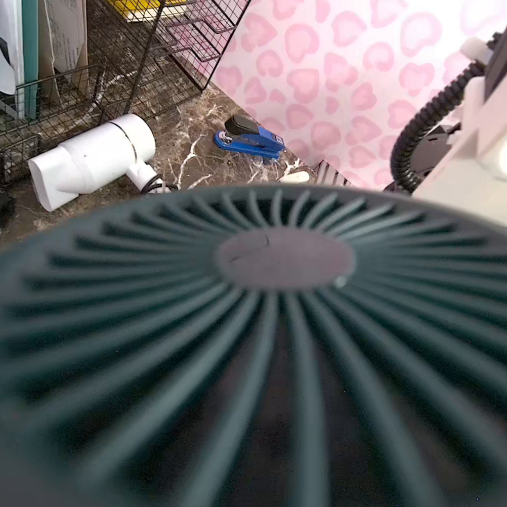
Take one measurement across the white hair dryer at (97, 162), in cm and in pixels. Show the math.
Physical size ≈ 15.7 cm
Edge pixels: (32, 177), (155, 150)
Size in pixels = √((155 - 32)² + (177 - 150)²) = 126 px
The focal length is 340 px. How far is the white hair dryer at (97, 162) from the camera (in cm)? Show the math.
Distance from the camera = focal length · physical size / size in pixels = 340 · 15.7 / 126 = 42.4 cm
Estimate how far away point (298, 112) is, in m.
0.79
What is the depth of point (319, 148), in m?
0.83
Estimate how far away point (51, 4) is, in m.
0.40
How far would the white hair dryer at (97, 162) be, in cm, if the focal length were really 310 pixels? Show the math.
Distance from the camera = focal length · physical size / size in pixels = 310 · 15.7 / 126 = 38.6 cm
